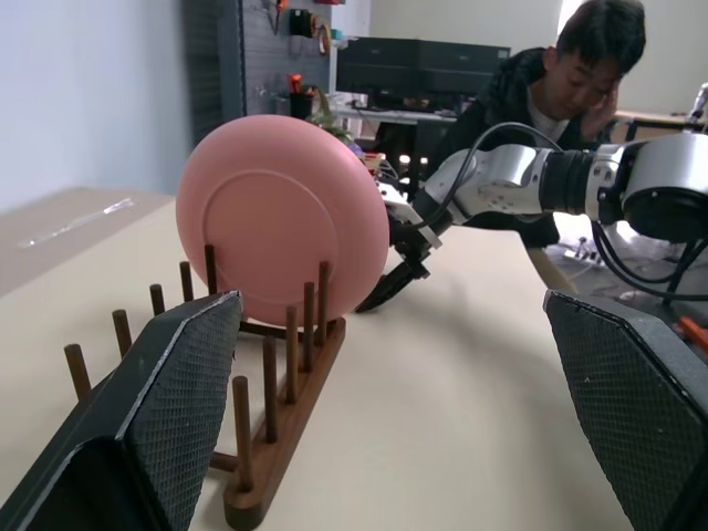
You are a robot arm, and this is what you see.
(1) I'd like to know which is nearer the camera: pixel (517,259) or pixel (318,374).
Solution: pixel (318,374)
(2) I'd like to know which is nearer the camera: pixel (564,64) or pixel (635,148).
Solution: pixel (635,148)
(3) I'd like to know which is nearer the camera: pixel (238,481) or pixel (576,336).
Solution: pixel (576,336)
